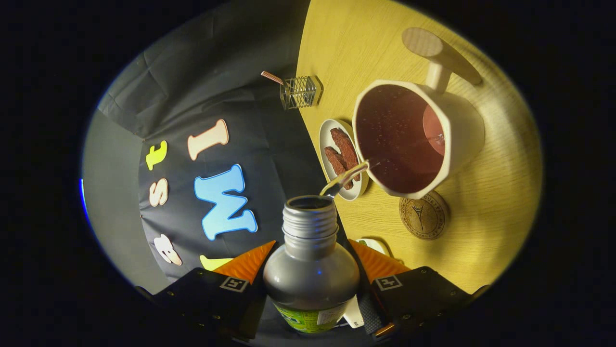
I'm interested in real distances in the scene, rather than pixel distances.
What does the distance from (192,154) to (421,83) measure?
0.92 meters

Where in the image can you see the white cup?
[464, 130]

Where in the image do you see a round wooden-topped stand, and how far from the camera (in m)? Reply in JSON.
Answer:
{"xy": [423, 219], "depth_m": 0.157}

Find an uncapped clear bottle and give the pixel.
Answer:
[310,270]

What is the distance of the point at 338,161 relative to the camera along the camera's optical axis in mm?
347

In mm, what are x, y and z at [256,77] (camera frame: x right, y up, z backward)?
(-297, 623, -633)

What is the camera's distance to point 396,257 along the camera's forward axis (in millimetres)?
237

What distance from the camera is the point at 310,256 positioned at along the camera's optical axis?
0.08 metres

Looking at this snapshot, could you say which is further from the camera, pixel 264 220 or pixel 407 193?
pixel 264 220

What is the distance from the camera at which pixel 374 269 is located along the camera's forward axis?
0.08 meters

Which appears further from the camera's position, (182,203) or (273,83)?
(273,83)

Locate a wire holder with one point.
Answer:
(301, 91)

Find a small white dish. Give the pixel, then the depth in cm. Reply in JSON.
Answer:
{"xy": [327, 140], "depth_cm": 39.8}

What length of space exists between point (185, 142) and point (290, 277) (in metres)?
0.97

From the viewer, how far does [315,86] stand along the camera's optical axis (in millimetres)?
337

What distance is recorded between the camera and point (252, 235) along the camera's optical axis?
55.5cm

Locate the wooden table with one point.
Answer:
(491, 212)

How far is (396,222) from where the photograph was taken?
228mm

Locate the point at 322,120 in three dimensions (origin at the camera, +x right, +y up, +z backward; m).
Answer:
(0.031, 0.198, -0.431)

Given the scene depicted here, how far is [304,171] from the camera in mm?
620

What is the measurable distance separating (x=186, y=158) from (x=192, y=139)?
13.0 cm

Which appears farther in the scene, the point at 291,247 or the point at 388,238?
the point at 388,238
